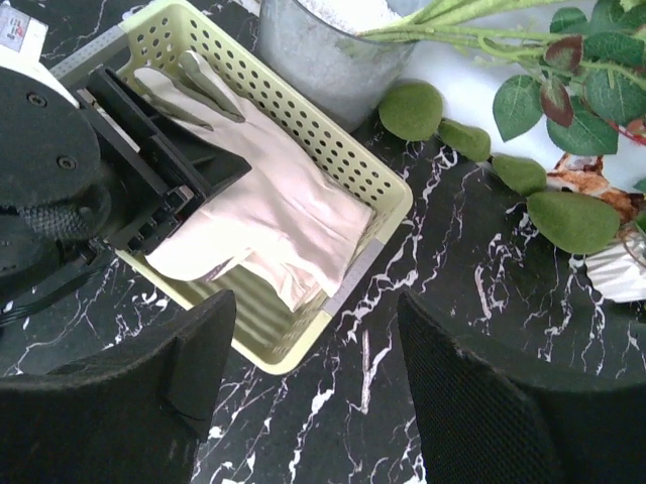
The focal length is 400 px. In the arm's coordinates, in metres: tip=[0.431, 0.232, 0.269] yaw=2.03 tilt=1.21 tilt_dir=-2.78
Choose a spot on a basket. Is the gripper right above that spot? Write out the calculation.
Basket: at (275, 337)
Going straight down, the gripper lands at: (259, 344)
Offset right in the picture ≈ 0.017 m
Offset up in the picture ≈ 0.009 m
Picture right, in the arm's axes = (cos(yaw), sin(yaw)) = (cos(2.03), sin(2.03)) = (-0.443, 0.896)
Picture up, in the arm's axes = (-sin(yaw), cos(yaw)) = (-0.896, -0.443)
Move = offset right · picture right + offset up · picture up = 0.017 · (-0.443, 0.896) + 0.009 · (-0.896, -0.443) = (-0.016, 0.011) m
Goal = tip + move = (0.431, 0.232) + (-0.016, 0.011) = (0.415, 0.243) m
Length of the move = √((-0.016)² + 0.011²) = 0.019 m
Lined up (within 0.02 m)? 0.019 < 0.02, so yes
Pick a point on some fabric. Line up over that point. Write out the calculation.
Fabric: at (286, 224)
Going straight down, the gripper lands at: (259, 344)
Offset right in the picture ≈ 0.013 m
Offset up in the picture ≈ 0.097 m
Picture right, in the arm's axes = (cos(yaw), sin(yaw)) = (cos(2.03), sin(2.03)) = (-0.443, 0.896)
Picture up, in the arm's axes = (-sin(yaw), cos(yaw)) = (-0.896, -0.443)
Move = offset right · picture right + offset up · picture up = 0.013 · (-0.443, 0.896) + 0.097 · (-0.896, -0.443) = (-0.093, -0.031) m
Goal = tip + move = (0.431, 0.232) + (-0.093, -0.031) = (0.338, 0.201) m
Length of the move = √((-0.093)² + (-0.031)²) = 0.098 m
Already lined up (within 0.02 m)? 0.098 ≥ 0.02, so no
